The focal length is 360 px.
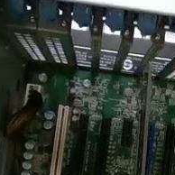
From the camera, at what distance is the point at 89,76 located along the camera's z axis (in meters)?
0.342

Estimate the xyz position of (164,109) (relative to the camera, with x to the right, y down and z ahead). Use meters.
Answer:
(0.074, 0.021, 0.336)

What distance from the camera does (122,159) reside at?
0.330 metres

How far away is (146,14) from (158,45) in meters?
0.027

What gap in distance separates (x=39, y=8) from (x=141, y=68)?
119mm

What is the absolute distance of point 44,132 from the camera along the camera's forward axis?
1.086 ft

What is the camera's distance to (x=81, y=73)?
343 millimetres

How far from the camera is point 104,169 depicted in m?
0.319

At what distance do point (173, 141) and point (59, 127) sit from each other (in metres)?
0.106

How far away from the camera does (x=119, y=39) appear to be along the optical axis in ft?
0.785

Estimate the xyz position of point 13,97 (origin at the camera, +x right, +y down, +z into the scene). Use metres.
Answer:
(-0.063, 0.009, 0.309)

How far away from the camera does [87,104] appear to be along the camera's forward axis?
0.338 m

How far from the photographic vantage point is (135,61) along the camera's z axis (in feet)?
0.950

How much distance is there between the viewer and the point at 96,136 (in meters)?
0.332

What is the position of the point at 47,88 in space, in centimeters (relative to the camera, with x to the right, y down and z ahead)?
(-3.8, 0.2, 34.1)

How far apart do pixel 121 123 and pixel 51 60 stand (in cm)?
8.8

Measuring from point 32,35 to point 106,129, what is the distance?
0.119 meters

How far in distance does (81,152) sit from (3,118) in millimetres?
79
